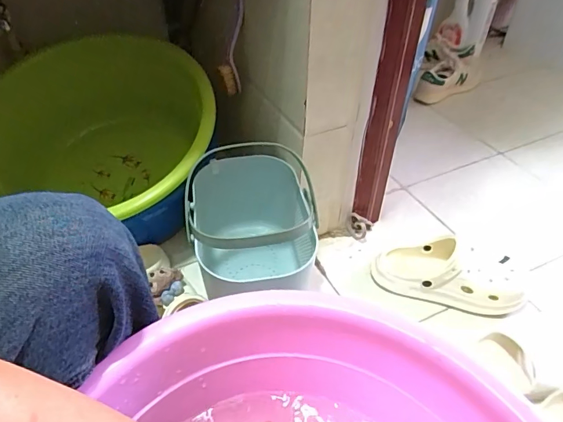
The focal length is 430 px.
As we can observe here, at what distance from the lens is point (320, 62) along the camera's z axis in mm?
683

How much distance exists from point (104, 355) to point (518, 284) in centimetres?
68.5

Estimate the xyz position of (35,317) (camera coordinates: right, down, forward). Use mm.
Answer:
(-166, 72, 276)

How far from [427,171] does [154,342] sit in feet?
2.850

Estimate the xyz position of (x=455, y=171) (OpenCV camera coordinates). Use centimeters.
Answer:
(42.2, -9.7, 107.1)

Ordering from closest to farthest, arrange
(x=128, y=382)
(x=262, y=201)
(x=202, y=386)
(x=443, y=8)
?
(x=128, y=382), (x=202, y=386), (x=262, y=201), (x=443, y=8)

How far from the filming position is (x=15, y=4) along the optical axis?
108.3cm

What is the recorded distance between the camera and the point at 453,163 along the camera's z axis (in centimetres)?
109.5

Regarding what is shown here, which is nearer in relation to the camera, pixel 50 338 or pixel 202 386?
pixel 50 338

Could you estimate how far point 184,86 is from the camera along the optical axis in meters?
0.873

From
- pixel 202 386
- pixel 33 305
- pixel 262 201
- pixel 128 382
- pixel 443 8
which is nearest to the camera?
pixel 33 305

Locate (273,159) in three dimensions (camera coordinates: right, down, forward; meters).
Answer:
(-0.015, -0.096, 0.800)

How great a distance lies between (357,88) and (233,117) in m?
0.253

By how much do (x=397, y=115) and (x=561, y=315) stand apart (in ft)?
1.592

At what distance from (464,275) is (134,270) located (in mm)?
594

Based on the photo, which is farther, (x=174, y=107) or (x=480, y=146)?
(x=480, y=146)

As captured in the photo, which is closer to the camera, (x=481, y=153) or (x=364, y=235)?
(x=364, y=235)

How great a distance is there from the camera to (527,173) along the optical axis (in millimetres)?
1059

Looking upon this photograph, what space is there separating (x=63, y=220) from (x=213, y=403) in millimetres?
242

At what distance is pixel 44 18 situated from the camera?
1106mm

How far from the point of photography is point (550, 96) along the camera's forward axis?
1352mm

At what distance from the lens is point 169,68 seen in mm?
857

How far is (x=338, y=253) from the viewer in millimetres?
871
